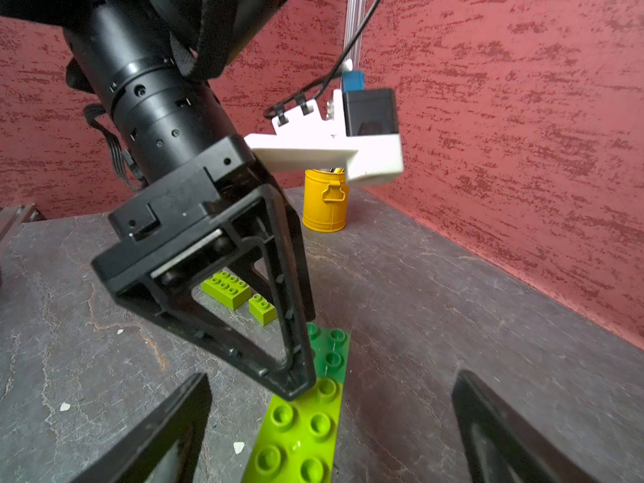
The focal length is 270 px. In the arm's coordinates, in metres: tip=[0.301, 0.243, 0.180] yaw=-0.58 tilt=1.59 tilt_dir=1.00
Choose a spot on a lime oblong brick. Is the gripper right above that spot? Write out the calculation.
Lime oblong brick: pixel (223, 287)
Spot straight below the gripper: (325, 440)
Gap right in the image ~ -0.129 m
Gap up in the image ~ 0.224 m
Image right, in the arm's axes = (cos(yaw), sin(yaw)) = (cos(-0.58), sin(-0.58)) = (0.836, -0.548)
Image up, in the arm's axes = (-sin(yaw), cos(yaw)) = (0.548, 0.836)
Move = gap right * image right + gap up * image up = -0.129 * (0.836, -0.548) + 0.224 * (0.548, 0.836) = (0.015, 0.258) m
Target = tip + move = (0.301, 0.243) + (0.015, 0.258) = (0.316, 0.501) m
Distance to move = sqrt(0.015**2 + 0.258**2) = 0.258 m
Lined up (within 0.02 m)? 0.258 >= 0.02, so no
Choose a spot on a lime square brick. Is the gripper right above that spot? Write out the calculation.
Lime square brick: pixel (261, 310)
Spot straight below the gripper: (325, 440)
Gap right in the image ~ -0.074 m
Gap up in the image ~ 0.194 m
Image right, in the arm's axes = (cos(yaw), sin(yaw)) = (cos(-0.58), sin(-0.58)) = (0.836, -0.548)
Image up, in the arm's axes = (-sin(yaw), cos(yaw)) = (0.548, 0.836)
Move = gap right * image right + gap up * image up = -0.074 * (0.836, -0.548) + 0.194 * (0.548, 0.836) = (0.044, 0.203) m
Target = tip + move = (0.301, 0.243) + (0.044, 0.203) = (0.345, 0.446) m
Distance to move = sqrt(0.044**2 + 0.203**2) = 0.208 m
Lined up (within 0.02 m)? 0.208 >= 0.02, so no
